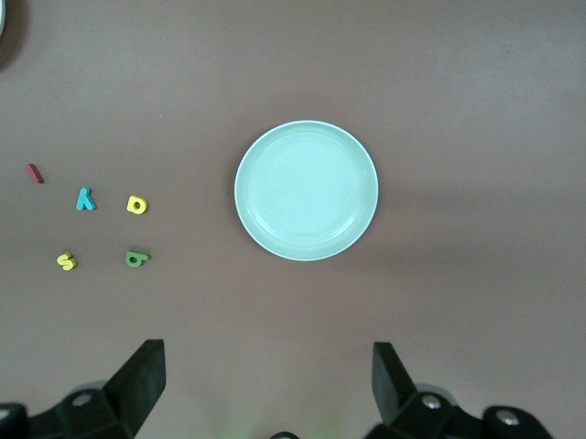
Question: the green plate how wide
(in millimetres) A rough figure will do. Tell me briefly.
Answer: 199 mm wide.

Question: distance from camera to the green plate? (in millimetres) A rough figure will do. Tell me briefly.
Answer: 511 mm, roughly.

